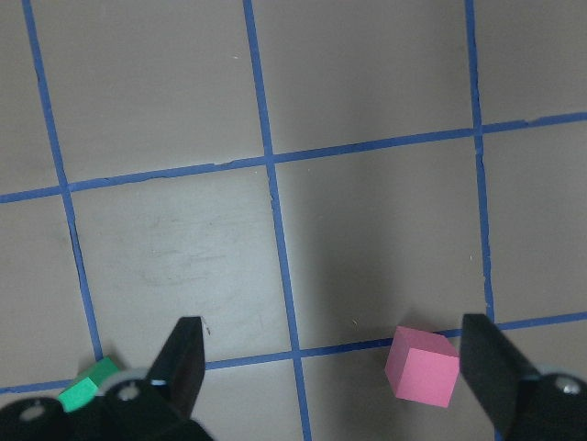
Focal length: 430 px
Let me know the depth of the point at <137, 251>. In mm, please. Roughly is fine. Just the number.
Answer: 503
Could you estimate how far the point at <421, 264> is from the camera, in mm? Roughly is fine. Just the number.
Answer: 508
What's the range from the camera to the point at <18, 389>, in mm? Roughly is fine. Just the number.
Answer: 526
Checking: how far is the point at <421, 264> from the point at <137, 251>, in mm? Roughly is fine. Just the number.
Answer: 335
Please estimate how far the point at <506, 334> lies from the point at <494, 338>. In mm, please. Roughly is fine. Just the number.
Answer: 458
